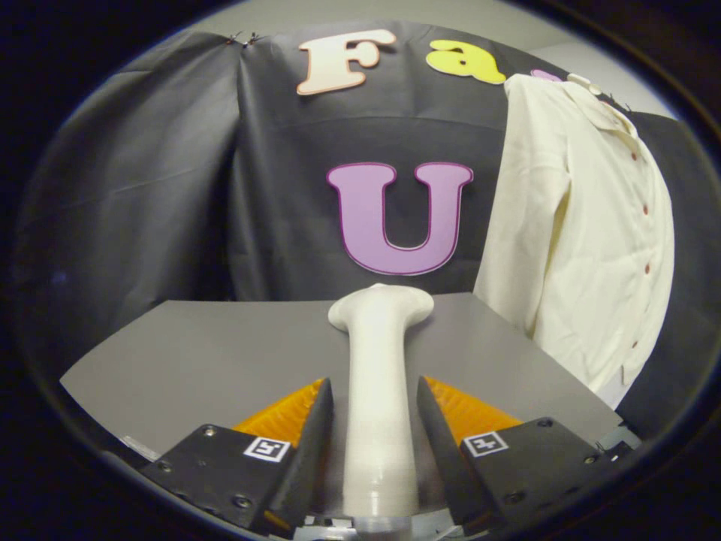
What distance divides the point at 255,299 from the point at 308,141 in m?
0.425

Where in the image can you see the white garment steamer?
(378, 376)

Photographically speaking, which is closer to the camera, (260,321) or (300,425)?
(300,425)

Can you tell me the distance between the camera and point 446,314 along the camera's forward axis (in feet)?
0.933

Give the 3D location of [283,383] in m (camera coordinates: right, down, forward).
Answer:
(-0.065, 0.106, 0.176)

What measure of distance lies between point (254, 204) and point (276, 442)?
528 millimetres

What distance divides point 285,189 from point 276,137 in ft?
0.505

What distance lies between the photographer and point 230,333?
0.264m

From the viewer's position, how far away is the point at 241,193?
1.526 ft

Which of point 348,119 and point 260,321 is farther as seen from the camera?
point 348,119

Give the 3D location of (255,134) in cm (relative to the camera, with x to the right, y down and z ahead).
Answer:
(-24.9, -36.4, 45.1)

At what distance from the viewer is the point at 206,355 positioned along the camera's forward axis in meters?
0.213

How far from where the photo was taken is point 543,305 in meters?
0.194

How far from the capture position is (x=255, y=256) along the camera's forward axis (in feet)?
1.642

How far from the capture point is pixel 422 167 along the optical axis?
0.478m

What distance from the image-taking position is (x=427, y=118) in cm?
44.5

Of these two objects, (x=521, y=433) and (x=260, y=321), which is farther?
(x=260, y=321)

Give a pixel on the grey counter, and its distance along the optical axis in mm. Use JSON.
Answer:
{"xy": [192, 353], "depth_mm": 211}

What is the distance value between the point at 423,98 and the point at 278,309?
596 millimetres
